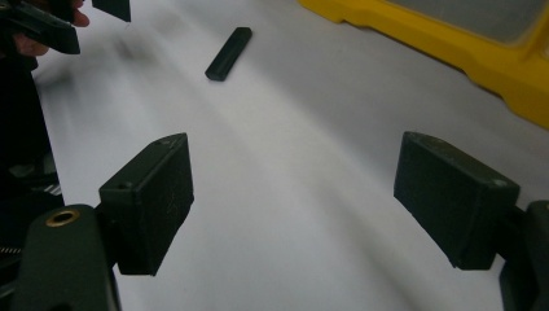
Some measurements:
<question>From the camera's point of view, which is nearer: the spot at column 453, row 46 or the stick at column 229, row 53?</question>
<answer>the spot at column 453, row 46</answer>
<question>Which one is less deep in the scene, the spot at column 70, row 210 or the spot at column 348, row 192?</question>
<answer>the spot at column 70, row 210</answer>
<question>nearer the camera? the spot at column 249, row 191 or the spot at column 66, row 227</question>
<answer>the spot at column 66, row 227</answer>
